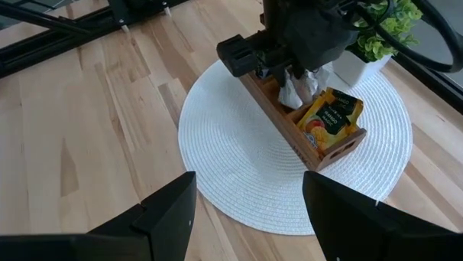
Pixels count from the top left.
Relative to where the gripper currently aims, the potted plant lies 7 inches right and 2 inches up.
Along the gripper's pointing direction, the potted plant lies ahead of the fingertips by 11 inches.
